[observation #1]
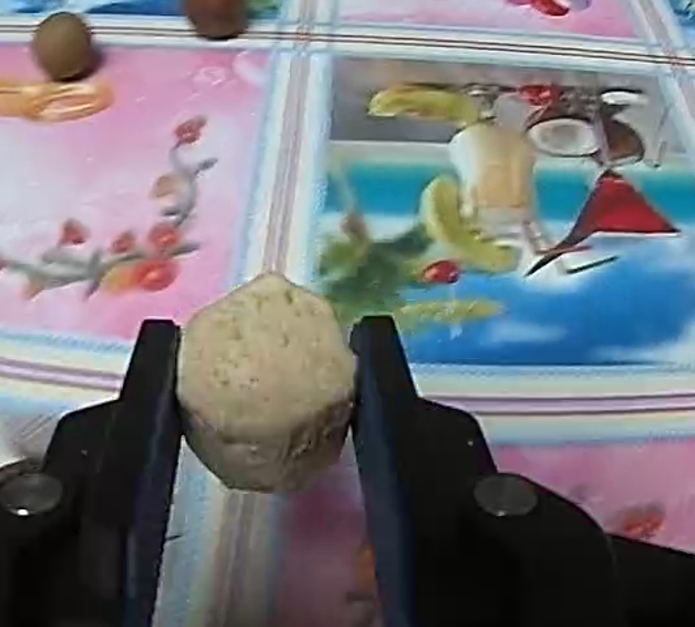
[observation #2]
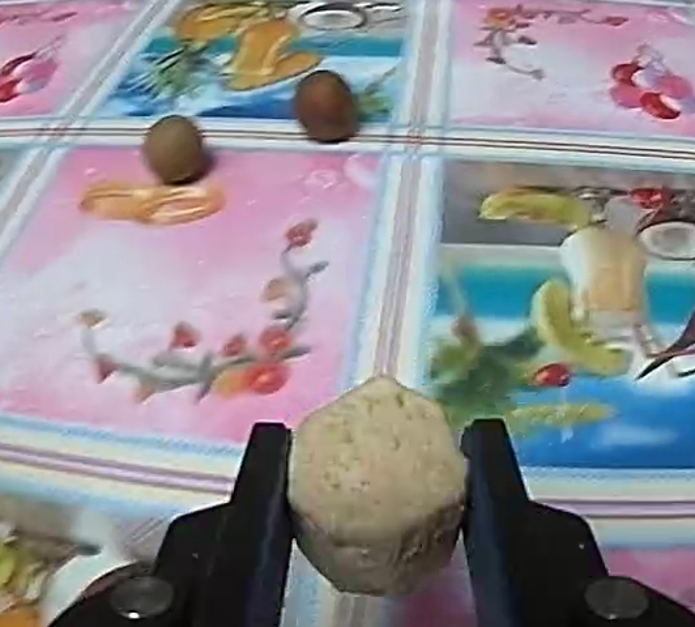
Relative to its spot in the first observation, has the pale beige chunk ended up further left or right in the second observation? right
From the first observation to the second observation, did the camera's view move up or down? up
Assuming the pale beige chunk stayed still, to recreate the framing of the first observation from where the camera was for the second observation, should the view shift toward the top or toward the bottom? toward the bottom
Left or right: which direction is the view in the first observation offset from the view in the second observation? right
